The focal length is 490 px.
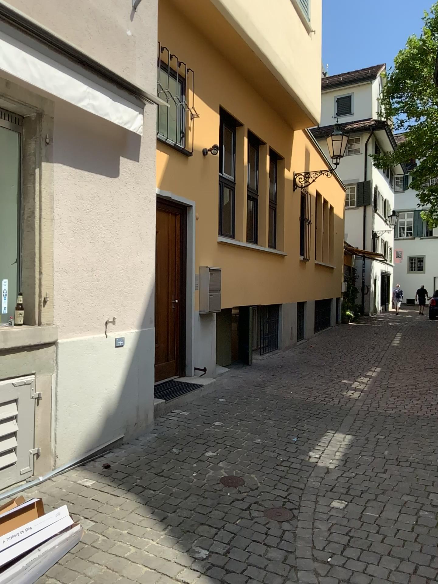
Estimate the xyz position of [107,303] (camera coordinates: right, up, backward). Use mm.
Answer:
(-955, -111, -4129)

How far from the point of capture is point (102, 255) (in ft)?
13.3

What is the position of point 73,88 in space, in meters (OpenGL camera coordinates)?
(-1.04, 1.42, -3.43)

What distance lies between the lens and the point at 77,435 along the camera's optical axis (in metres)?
3.82

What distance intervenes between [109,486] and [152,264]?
6.82 ft

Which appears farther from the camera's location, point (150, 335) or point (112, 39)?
point (150, 335)

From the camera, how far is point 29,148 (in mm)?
3525

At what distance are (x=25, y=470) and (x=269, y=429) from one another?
239cm

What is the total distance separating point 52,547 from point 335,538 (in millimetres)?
1606

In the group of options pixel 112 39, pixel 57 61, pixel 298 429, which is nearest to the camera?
pixel 57 61

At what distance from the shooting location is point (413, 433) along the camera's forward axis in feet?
15.8

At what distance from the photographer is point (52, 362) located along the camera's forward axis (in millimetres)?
3566

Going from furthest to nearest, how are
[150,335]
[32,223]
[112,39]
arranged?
[150,335], [112,39], [32,223]

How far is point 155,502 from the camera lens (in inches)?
127

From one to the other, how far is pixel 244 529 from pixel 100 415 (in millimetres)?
1632

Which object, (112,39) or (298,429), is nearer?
(112,39)

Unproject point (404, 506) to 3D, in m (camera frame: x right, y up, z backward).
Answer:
(1.24, -1.46, -3.29)

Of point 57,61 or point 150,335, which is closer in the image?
point 57,61

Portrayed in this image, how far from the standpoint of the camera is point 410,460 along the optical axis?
13.4ft

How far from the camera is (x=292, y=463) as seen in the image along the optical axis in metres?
4.06

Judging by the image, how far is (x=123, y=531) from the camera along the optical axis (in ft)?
9.34

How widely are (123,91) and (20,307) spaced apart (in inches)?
77.7

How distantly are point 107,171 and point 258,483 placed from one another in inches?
109
